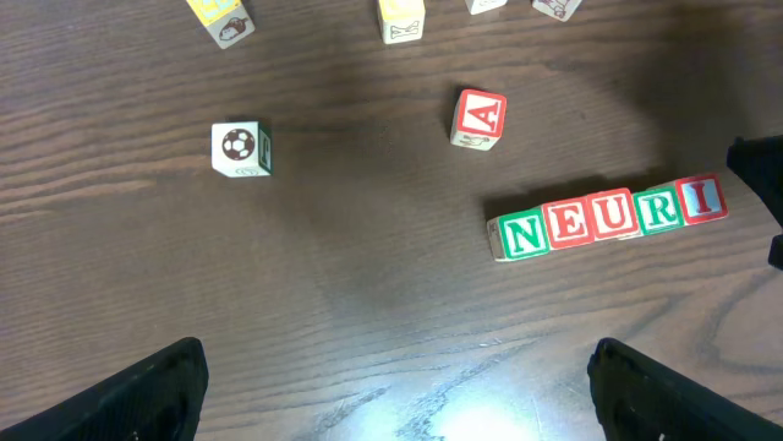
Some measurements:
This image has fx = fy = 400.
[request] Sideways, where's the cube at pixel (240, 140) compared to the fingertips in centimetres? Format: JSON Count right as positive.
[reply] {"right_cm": -9.9}
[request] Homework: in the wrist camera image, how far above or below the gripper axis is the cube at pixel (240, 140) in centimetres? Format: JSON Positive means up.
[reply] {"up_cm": 0.8}
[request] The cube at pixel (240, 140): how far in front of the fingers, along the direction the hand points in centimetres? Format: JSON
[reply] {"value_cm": 18.1}
